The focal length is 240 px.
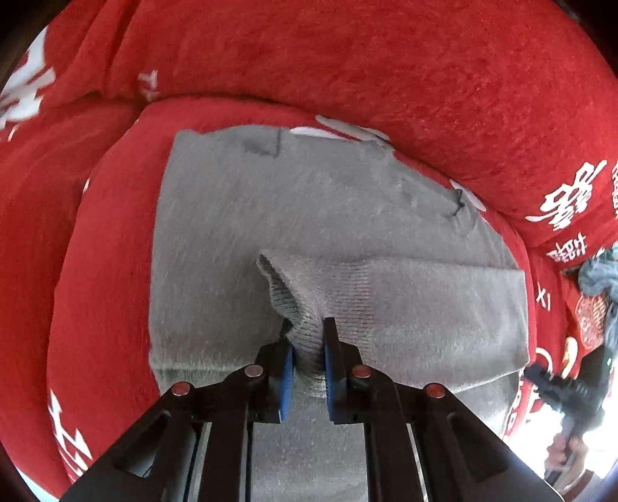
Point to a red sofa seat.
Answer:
(101, 239)

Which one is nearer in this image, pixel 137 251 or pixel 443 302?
pixel 137 251

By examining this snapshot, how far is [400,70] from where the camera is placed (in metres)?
0.133

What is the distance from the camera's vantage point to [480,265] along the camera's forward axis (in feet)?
0.698

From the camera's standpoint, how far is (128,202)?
0.460 ft

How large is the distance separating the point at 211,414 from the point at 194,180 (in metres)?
0.143

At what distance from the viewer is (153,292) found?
0.378 feet

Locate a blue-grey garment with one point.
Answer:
(597, 274)

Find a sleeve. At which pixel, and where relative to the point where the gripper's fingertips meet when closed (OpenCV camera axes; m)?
(386, 294), offset (0.052, -0.014, 0.026)

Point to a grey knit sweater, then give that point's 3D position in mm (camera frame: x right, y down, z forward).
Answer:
(240, 216), at (-46, -31, 150)

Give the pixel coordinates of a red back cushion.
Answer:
(348, 66)

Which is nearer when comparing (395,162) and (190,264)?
(190,264)

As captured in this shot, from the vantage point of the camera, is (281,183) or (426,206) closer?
(281,183)

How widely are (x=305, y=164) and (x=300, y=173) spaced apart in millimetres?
13

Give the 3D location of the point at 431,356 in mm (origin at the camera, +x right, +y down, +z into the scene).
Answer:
(91, 70, 153)

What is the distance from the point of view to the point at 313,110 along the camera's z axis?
0.671ft

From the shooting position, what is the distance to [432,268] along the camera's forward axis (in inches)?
7.04

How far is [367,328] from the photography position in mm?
144

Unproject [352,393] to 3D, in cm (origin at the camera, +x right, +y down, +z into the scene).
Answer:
(1.5, 4.6, 7.5)

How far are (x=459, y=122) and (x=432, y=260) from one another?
14.0cm

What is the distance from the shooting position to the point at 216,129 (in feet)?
0.607

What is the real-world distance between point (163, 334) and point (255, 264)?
69mm
